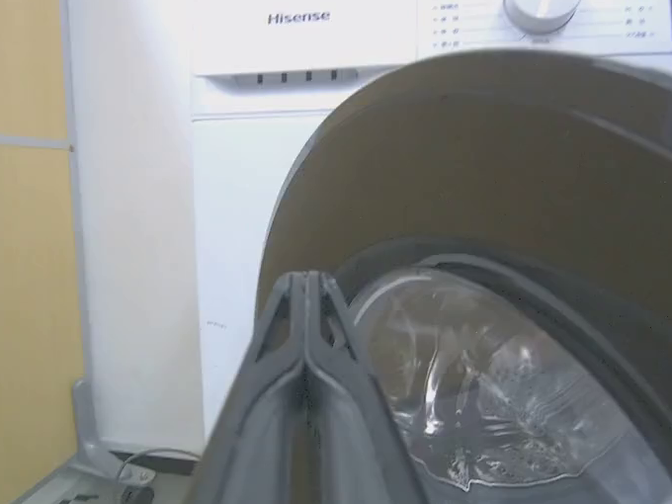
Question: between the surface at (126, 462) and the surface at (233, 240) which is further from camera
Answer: The surface at (126, 462).

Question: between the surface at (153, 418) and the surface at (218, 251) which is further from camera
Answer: The surface at (153, 418).

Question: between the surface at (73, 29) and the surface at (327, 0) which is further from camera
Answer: The surface at (73, 29).

